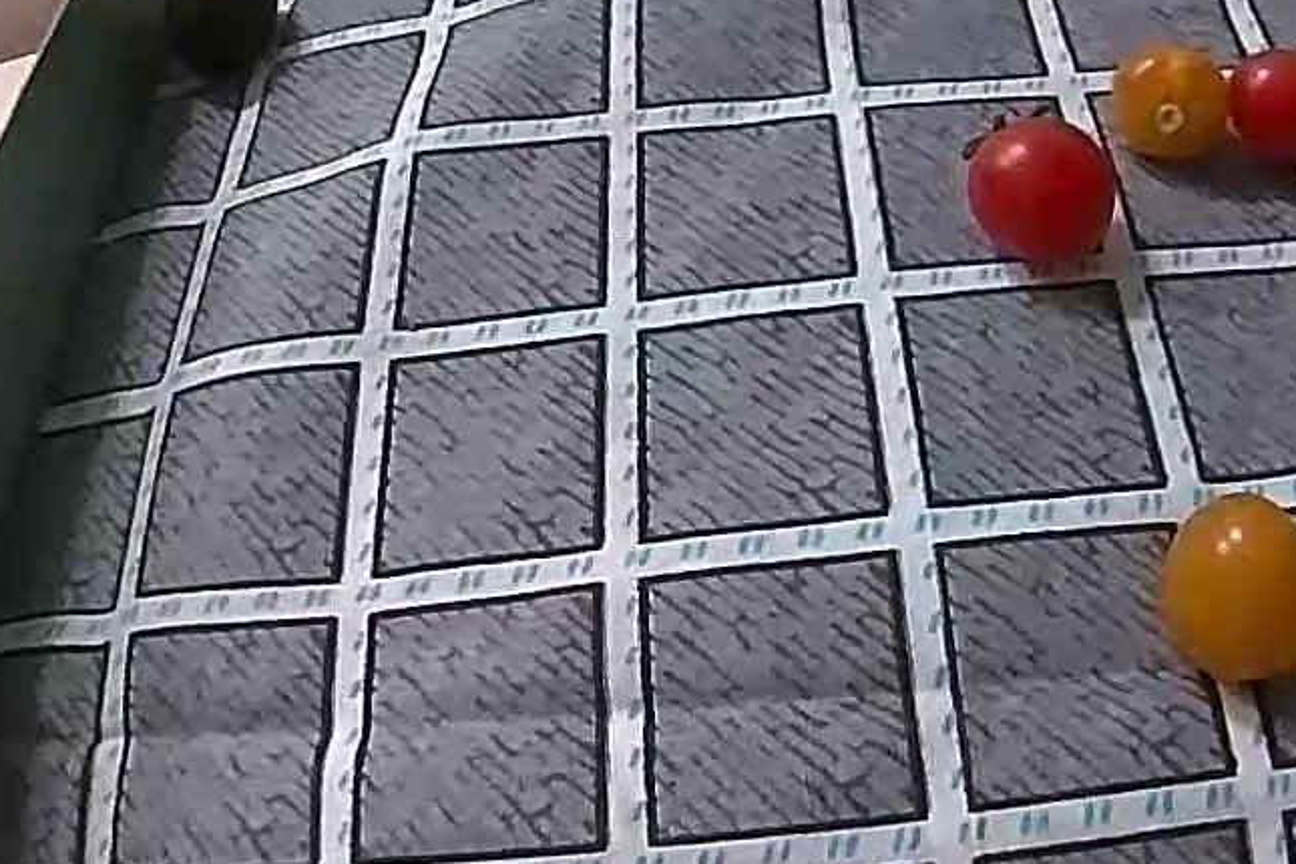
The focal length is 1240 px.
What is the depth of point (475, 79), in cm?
21.2
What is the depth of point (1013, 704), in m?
0.15
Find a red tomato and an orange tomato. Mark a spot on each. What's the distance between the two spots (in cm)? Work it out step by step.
Red tomato: at (1041, 187), depth: about 17.1 cm
Orange tomato: at (1248, 589), depth: about 14.0 cm
Difference in the image plane: about 6.1 cm
Depth difference = 17.1 - 14.0 = 3.1 cm
Total distance = sqrt(difference in the image plane^2 + depth difference^2) = sqrt(6.1^2 + 3.1^2) = 6.8 cm
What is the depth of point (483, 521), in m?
0.17
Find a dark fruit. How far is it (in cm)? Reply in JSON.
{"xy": [220, 9], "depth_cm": 21.4}
